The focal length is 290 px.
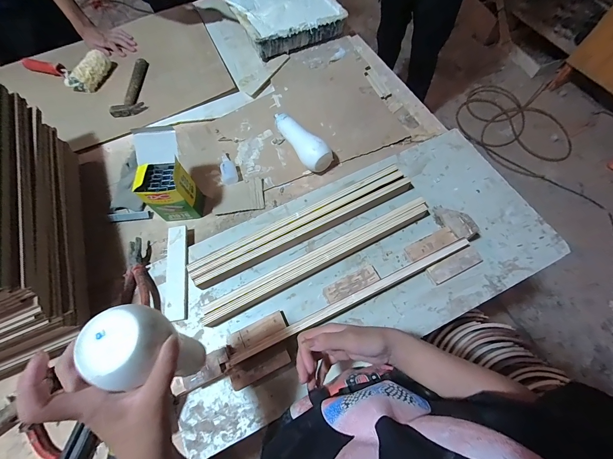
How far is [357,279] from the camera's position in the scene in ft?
1.721

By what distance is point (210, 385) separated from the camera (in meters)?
0.473

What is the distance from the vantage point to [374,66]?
785mm

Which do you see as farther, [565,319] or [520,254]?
[565,319]

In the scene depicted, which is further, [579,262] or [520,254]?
[579,262]

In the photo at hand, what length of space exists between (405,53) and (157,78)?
58.39 inches

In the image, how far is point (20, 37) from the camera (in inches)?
43.07

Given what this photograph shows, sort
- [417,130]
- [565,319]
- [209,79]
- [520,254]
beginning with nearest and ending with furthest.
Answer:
[520,254] < [417,130] < [209,79] < [565,319]

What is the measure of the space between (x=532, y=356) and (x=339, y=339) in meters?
0.721

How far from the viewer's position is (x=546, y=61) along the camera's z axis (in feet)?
5.837

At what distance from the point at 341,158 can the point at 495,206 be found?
0.340 m

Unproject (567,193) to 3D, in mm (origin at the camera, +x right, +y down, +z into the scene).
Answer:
(1401, -193, 1539)

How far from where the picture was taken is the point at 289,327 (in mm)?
482

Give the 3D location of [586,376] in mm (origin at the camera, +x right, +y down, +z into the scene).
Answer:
(1182, 621, 1210)

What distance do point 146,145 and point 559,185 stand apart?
6.457ft

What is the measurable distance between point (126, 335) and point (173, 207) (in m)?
0.399

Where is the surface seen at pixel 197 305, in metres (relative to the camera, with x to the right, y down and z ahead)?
(-0.202, 0.142, 0.532)

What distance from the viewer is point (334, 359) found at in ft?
1.296

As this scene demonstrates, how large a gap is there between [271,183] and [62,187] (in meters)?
0.431

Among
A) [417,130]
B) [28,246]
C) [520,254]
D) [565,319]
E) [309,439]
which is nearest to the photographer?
[309,439]

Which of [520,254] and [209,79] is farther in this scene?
[209,79]

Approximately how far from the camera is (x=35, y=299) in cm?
40.9

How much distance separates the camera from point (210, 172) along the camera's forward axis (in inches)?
26.96
